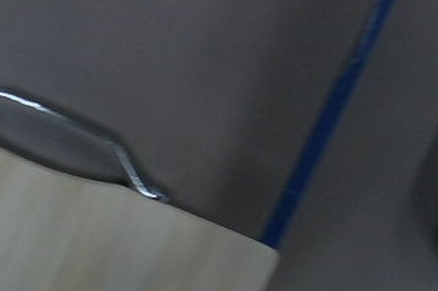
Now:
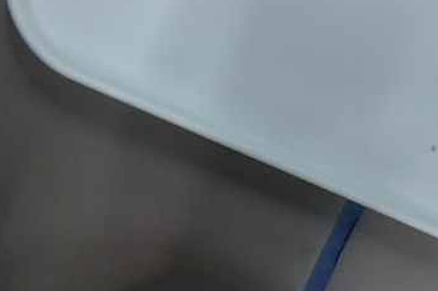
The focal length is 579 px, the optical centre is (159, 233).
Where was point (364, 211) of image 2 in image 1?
out of view
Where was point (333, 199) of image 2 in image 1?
out of view
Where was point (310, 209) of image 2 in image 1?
out of view
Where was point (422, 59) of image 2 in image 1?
out of view
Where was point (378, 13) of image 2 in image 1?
out of view
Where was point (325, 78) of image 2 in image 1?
out of view
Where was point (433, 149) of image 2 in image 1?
out of view
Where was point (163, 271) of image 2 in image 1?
out of view
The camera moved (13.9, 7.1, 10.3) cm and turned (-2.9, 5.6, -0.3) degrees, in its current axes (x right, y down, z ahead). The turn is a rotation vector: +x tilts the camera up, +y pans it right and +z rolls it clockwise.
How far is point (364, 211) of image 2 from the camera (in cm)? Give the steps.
Match in image 1: out of view, so can't triangulate
Depth by eye ~ 25.1 cm
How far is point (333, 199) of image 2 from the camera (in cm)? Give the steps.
Match in image 1: out of view, so can't triangulate
Depth by eye ~ 24.6 cm
